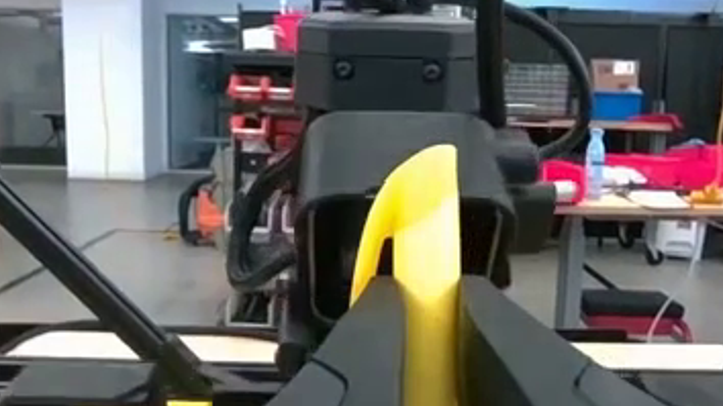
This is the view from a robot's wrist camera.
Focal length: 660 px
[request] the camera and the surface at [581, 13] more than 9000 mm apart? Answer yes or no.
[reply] No.
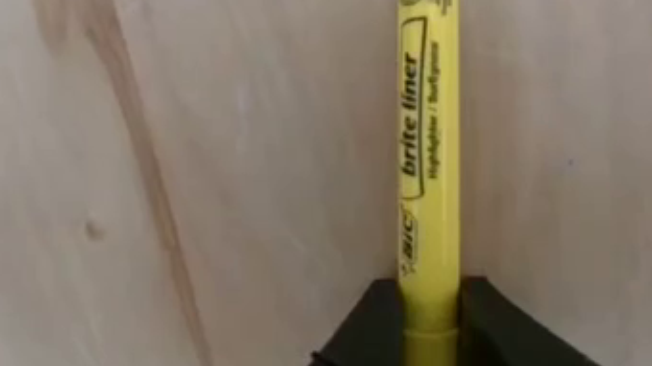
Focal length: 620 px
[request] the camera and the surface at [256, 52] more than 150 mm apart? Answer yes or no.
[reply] No.
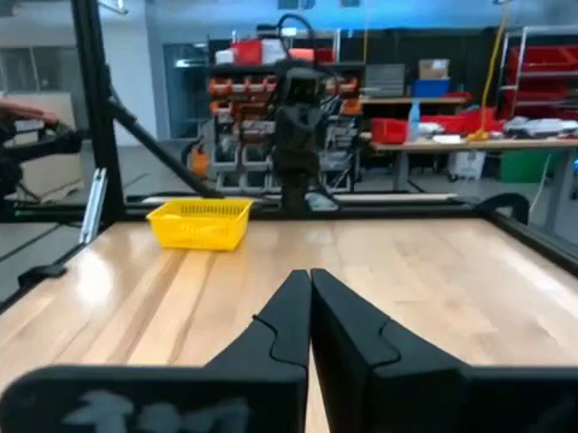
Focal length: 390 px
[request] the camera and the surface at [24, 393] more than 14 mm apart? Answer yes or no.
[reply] Yes.
